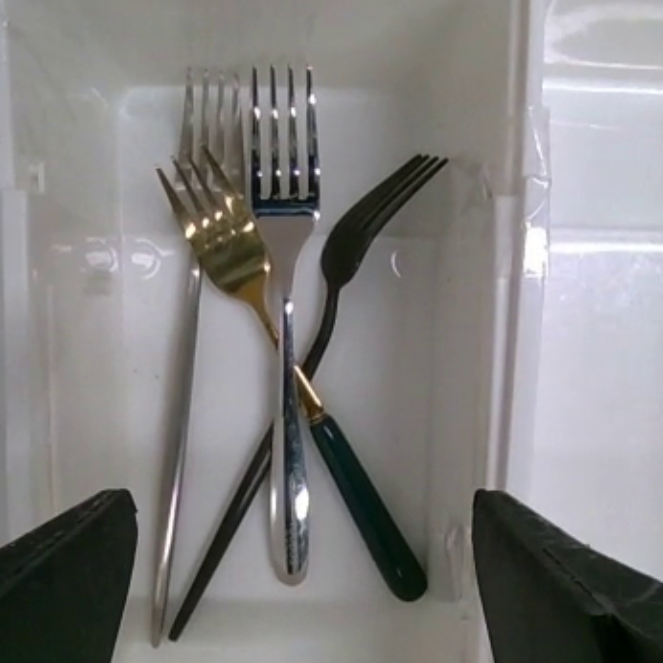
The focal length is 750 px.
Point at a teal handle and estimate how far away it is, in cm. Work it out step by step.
Position in the image: (395, 562)
Edges: (316, 422), (417, 599)
Apparent size = √((417 - 316)² + (599 - 422)²) = 204 px
Physical size ≈ 8.2 cm
Distance from the camera = focal length × physical size / apparent size = 750 × 8.2 / 204 = 30.1 cm
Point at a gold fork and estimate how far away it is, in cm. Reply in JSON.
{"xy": [217, 227], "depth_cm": 27.9}
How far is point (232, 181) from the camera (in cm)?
27.9
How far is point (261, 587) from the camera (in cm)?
30.6
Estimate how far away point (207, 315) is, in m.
0.291
